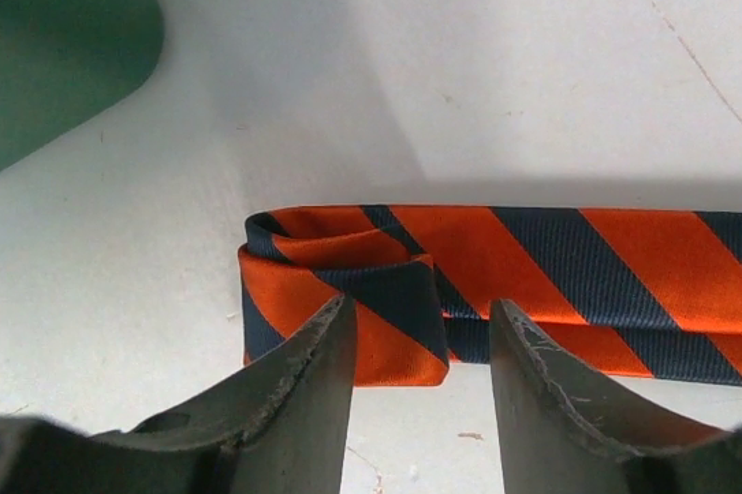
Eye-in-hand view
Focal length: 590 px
- I'd like the distance from the camera to the green organiser tray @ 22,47. In inches, please.
- The distance between the camera and the green organiser tray comes out to 6.0 inches.
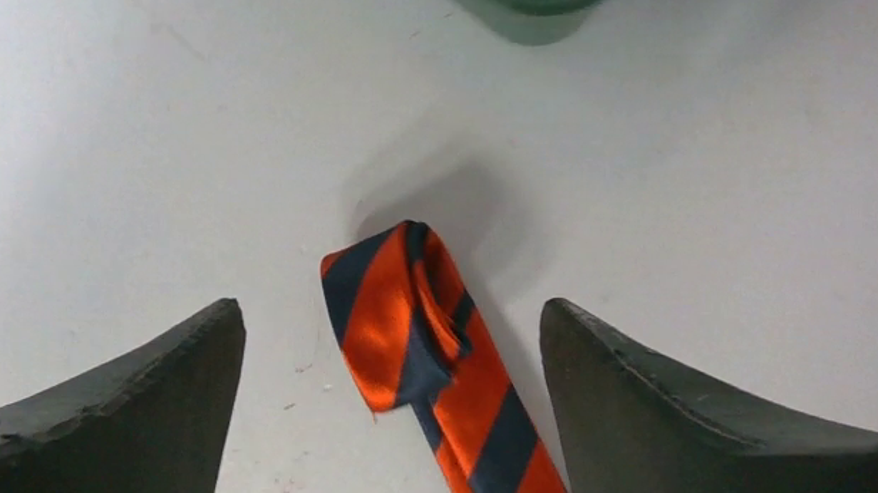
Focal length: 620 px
- I'd like the distance from the camera to the green organiser tray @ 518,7. In inches, please.
- The distance between the camera and the green organiser tray comes out to 6.3 inches.
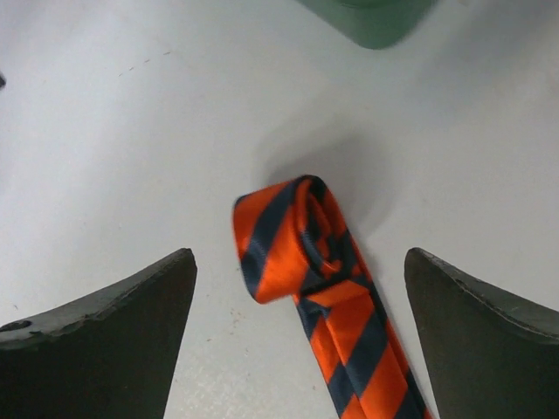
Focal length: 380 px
- I'd like the distance from the camera to the green organiser tray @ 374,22. In inches, please.
- The distance between the camera and the green organiser tray comes out to 7.9 inches.
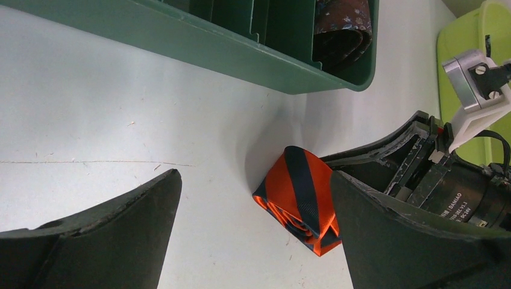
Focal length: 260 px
- I'd like the distance from the camera to the green divided box @ 243,38. In inches, please.
- The distance between the camera and the green divided box @ 243,38 comes out to 5.9 inches.
